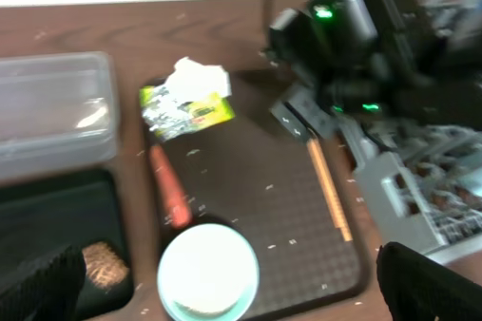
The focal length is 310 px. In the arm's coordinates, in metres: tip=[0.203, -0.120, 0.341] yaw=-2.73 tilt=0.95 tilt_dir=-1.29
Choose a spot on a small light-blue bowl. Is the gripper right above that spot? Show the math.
Small light-blue bowl: pixel (207, 230)
Going straight down, the gripper lands at: (181, 298)
Gap right in the picture ≈ 0.025 m
Gap up in the picture ≈ 0.079 m
Picture right, in the arm's axes = (cos(yaw), sin(yaw)) = (cos(-2.73), sin(-2.73)) = (-0.916, -0.400)
Picture up, in the arm's axes = (-sin(yaw), cos(yaw)) = (0.400, -0.916)
Move = gap right × picture right + gap up × picture up = 0.025 × (-0.916, -0.400) + 0.079 × (0.400, -0.916) = (0.009, -0.082) m
Target = tip + move = (0.203, -0.120) + (0.009, -0.082) = (0.212, -0.202) m
Length of the move = √(0.009² + (-0.082)²) = 0.082 m
Lined up (within 0.02 m)? 0.082 ≥ 0.02, so no
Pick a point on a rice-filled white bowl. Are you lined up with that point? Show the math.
Rice-filled white bowl: pixel (207, 268)
Going straight down, the gripper lands at: (181, 298)
Gap right in the picture ≈ 0.031 m
Gap up in the picture ≈ 0.037 m
Picture right, in the arm's axes = (cos(yaw), sin(yaw)) = (cos(-2.73), sin(-2.73)) = (-0.916, -0.400)
Picture up, in the arm's axes = (-sin(yaw), cos(yaw)) = (0.400, -0.916)
Move = gap right × picture right + gap up × picture up = 0.031 × (-0.916, -0.400) + 0.037 × (0.400, -0.916) = (-0.014, -0.046) m
Target = tip + move = (0.203, -0.120) + (-0.014, -0.046) = (0.189, -0.166) m
Length of the move = √((-0.014)² + (-0.046)²) = 0.048 m
Lined up (within 0.02 m)? 0.048 ≥ 0.02, so no
